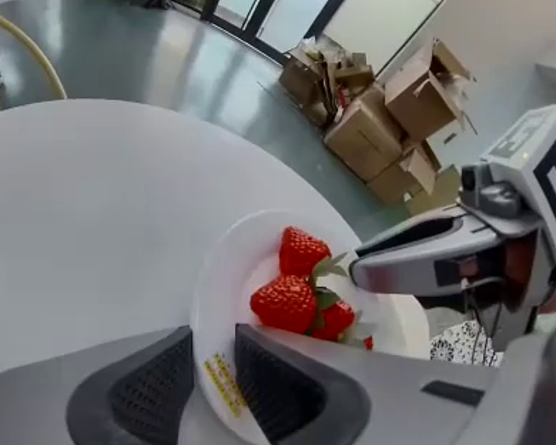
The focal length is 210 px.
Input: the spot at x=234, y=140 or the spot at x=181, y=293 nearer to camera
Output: the spot at x=181, y=293
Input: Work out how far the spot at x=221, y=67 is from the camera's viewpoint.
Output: 73.5 in
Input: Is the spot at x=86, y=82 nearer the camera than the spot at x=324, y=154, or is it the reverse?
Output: the spot at x=86, y=82
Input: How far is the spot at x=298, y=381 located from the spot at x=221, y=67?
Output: 97.6 in
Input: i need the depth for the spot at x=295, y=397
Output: 2.8 in
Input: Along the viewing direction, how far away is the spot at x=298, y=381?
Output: 2.8 in
